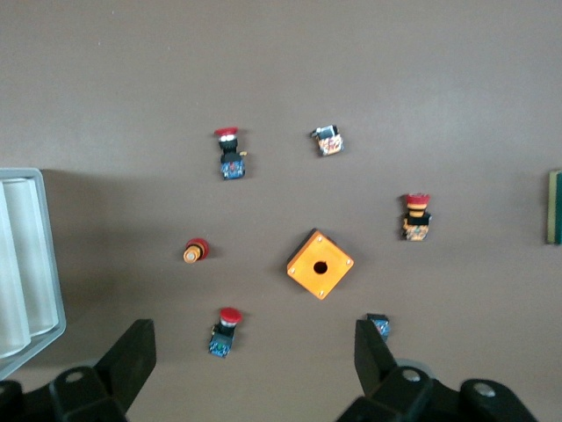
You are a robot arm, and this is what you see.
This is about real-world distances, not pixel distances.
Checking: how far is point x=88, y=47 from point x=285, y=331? roughly 568 millimetres
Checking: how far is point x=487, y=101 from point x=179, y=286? roughly 598 millimetres
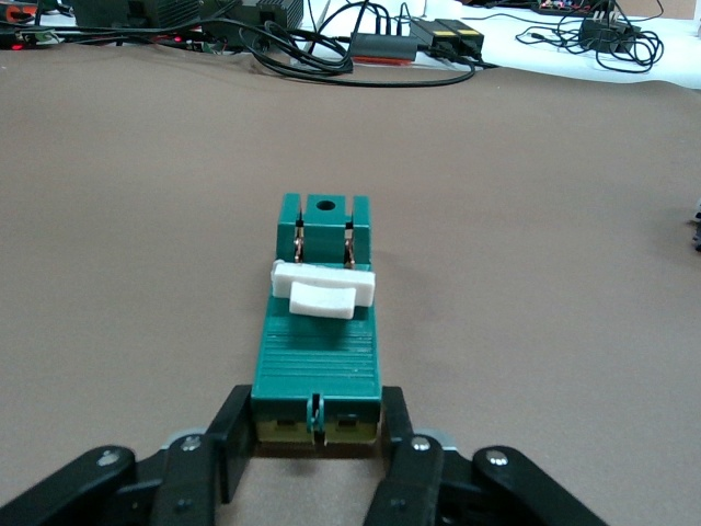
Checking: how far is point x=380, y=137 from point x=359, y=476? roughly 299 millimetres
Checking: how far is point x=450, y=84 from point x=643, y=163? roughly 237 millimetres
